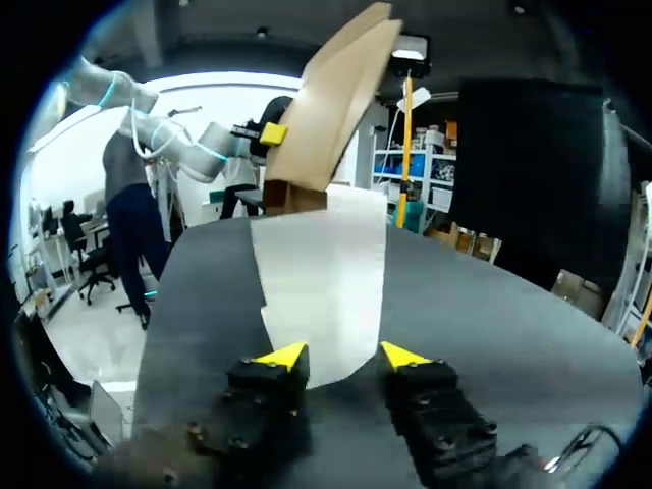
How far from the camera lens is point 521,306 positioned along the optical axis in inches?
10.74

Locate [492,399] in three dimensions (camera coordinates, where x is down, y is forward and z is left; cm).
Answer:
(12.5, 12.5, -13.6)

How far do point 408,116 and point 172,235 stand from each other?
6.679 ft

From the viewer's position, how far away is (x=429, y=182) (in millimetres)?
2646

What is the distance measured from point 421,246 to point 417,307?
1.046ft

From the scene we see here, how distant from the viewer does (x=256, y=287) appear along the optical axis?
288 millimetres

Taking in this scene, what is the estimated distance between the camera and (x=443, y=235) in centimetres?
261.8

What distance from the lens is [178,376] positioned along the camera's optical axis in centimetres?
12.7

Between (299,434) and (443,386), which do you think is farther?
(299,434)

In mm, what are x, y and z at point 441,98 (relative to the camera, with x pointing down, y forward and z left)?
(-2587, 2365, -1596)

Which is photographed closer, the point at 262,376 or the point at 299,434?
the point at 262,376

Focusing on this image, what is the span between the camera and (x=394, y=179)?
3333 mm

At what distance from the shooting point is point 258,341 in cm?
19.1

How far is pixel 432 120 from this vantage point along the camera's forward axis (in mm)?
2720

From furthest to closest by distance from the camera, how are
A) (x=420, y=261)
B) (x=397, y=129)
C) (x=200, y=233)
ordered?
(x=397, y=129) > (x=200, y=233) > (x=420, y=261)

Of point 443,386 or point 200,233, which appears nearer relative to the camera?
point 443,386

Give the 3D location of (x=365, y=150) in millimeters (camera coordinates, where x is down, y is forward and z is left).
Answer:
(-1979, 3424, -432)

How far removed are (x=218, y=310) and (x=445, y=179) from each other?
9.594ft

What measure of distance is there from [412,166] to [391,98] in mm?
1561

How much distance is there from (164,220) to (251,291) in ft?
5.66

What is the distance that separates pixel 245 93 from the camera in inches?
85.72

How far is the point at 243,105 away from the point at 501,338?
3535 millimetres

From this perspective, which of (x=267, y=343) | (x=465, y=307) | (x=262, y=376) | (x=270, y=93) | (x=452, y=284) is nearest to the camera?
(x=262, y=376)
